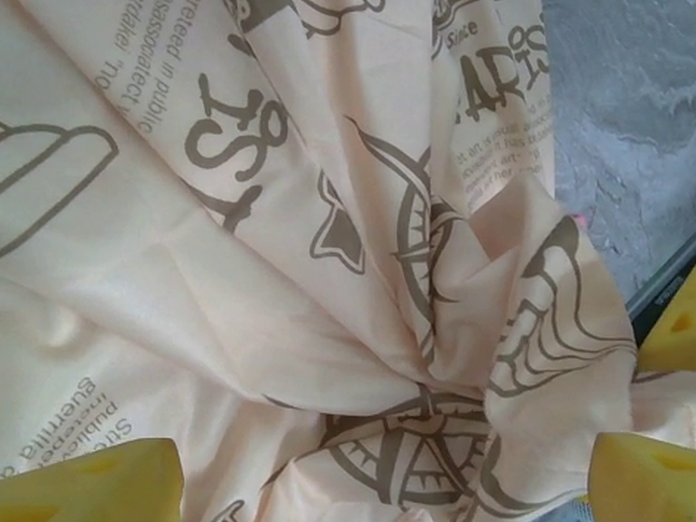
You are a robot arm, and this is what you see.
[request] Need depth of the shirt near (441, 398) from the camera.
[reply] 192 mm.
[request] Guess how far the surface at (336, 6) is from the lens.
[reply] 176 mm.
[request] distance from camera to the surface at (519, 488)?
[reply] 136 mm.
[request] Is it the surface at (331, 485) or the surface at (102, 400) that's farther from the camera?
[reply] The surface at (331, 485).
